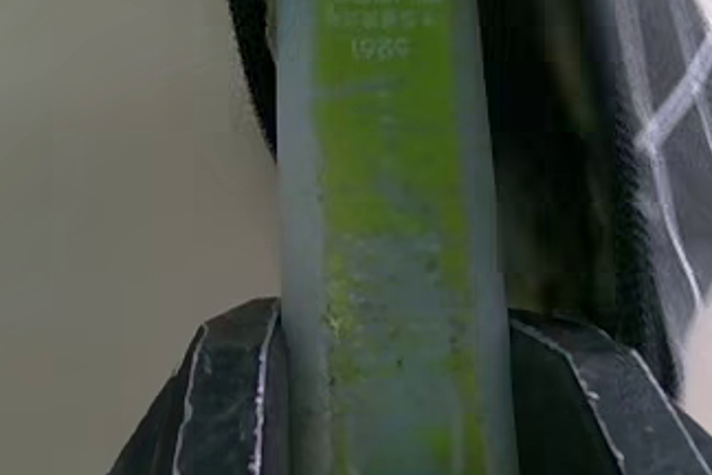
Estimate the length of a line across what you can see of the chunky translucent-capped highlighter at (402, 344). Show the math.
True size: about 2.2 cm
Edges: (288, 348), (508, 342)
Size in pixels = sqrt((508 - 288)^2 + (348 - 342)^2) = 220 px
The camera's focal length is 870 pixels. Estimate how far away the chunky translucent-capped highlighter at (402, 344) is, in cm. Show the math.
Depth = focal length * true size / size in pixels = 870 * 2.2 / 220 = 8.7 cm
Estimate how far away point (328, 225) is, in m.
0.09
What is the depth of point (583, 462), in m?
0.07
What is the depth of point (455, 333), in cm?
8.8
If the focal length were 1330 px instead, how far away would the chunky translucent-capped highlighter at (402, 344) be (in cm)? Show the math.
Depth = focal length * true size / size in pixels = 1330 * 2.2 / 220 = 13.3 cm
